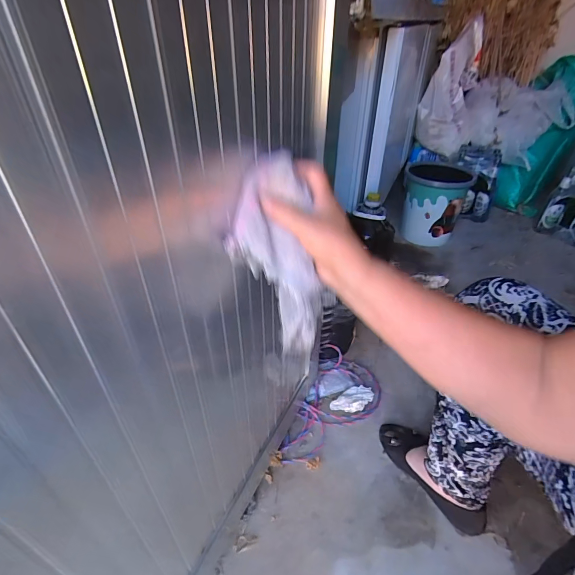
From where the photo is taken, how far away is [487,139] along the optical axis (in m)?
1.524

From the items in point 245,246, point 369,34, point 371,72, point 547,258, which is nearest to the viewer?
point 245,246

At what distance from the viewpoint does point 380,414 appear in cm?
81.7

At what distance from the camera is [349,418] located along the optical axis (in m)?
0.811

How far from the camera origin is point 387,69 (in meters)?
0.980

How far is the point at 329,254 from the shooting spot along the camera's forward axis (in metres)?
0.342

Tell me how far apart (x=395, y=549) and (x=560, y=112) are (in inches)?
67.13

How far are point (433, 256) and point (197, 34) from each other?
124.0 cm

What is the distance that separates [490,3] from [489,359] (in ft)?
6.191

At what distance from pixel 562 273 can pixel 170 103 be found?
1460mm

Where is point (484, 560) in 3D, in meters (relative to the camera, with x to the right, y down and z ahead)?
(0.330, 0.456, 0.607)

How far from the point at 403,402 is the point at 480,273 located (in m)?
0.680

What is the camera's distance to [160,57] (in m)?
0.232

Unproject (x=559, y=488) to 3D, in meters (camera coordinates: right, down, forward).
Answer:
(0.280, 0.207, 0.373)

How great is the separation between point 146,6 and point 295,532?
74.1 cm

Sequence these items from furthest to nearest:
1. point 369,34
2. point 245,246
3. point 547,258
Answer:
point 547,258 > point 369,34 > point 245,246

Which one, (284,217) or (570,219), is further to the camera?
(570,219)

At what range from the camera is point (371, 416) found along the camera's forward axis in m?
0.818

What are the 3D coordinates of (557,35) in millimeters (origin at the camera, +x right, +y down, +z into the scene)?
(1177, -1098, 1551)

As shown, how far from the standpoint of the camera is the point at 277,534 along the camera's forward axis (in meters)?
0.633

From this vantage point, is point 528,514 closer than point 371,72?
Yes

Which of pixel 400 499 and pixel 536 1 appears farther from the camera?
pixel 536 1

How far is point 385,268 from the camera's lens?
0.333 m
